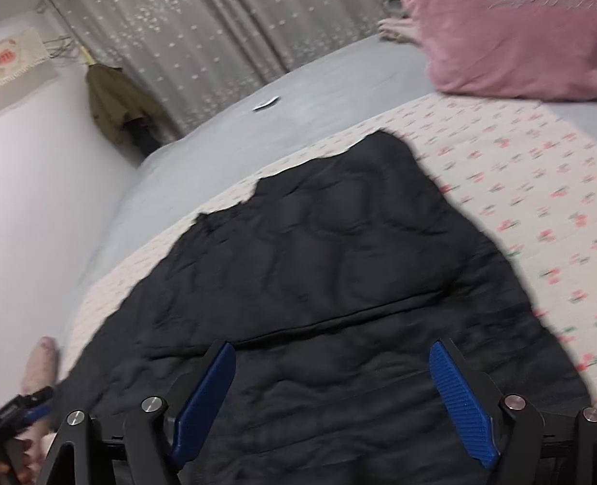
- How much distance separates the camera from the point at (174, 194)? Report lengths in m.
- Close to 0.856 metres.
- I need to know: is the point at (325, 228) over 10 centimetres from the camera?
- Yes.
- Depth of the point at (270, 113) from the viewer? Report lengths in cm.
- About 89.9 centimetres from the camera.
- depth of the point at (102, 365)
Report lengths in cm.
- About 38.9 centimetres from the camera.
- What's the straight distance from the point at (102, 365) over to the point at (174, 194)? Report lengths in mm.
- Around 583 millimetres.
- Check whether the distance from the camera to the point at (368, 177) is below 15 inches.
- Yes.
